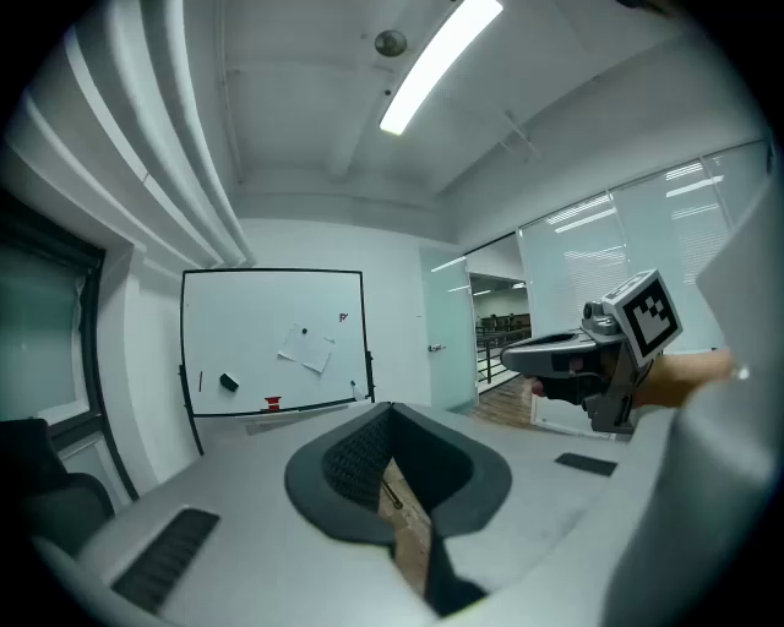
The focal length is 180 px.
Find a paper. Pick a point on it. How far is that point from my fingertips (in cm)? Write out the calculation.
Where the fingertips would meet: pixel (403, 399), depth ~ 11.0 cm
Paper: pixel (306, 348), depth ~ 108.2 cm
Forward = object depth - fingertip depth = 108.2 - 11.0 = 97.2 cm
Right of the fingertips ~ -52.8 cm
Down from the fingertips ~ 16.0 cm
Total distance = sqrt(forward**2 + right**2 + down**2) = sqrt(97.2**2 + (-52.8)**2 + 16.0**2) = 111.8 cm
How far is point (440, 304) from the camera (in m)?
2.422
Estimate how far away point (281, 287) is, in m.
1.036
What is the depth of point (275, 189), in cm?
171.8
